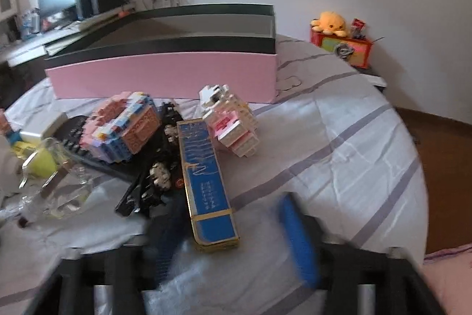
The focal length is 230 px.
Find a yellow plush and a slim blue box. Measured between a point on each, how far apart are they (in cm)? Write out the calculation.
Yellow plush: pixel (331, 24), depth ≈ 92.4 cm
Slim blue box: pixel (210, 211), depth ≈ 9.3 cm
Gap in the image plane ≈ 78.7 cm
Depth gap = 92.4 - 9.3 = 83.1 cm
Distance = √(gap in the image plane² + depth gap²) = √(78.7² + 83.1²) = 114.5 cm
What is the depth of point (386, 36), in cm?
103.9
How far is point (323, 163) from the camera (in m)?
0.136
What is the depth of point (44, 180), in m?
0.123
